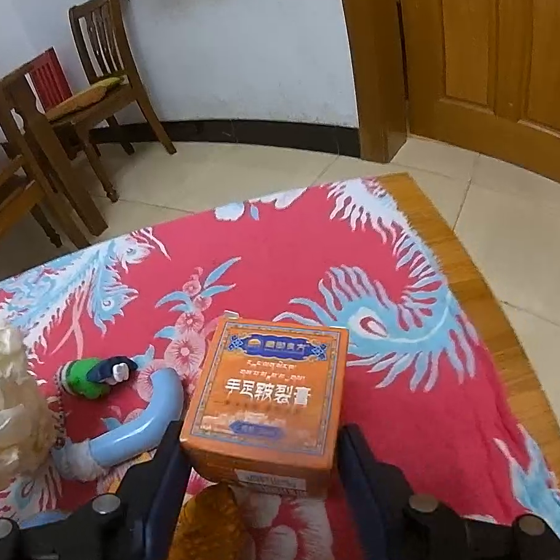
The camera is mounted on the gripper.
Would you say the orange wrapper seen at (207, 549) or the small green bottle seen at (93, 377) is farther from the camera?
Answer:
Depth comparison of the orange wrapper seen at (207, 549) and the small green bottle seen at (93, 377): the farther is the small green bottle.
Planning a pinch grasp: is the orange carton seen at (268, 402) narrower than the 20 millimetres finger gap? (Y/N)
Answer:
N
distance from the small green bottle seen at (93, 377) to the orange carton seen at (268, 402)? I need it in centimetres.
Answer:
The small green bottle seen at (93, 377) and the orange carton seen at (268, 402) are 10.8 centimetres apart.
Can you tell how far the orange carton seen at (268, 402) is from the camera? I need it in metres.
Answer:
The orange carton seen at (268, 402) lies at roughly 0.108 metres from the camera.
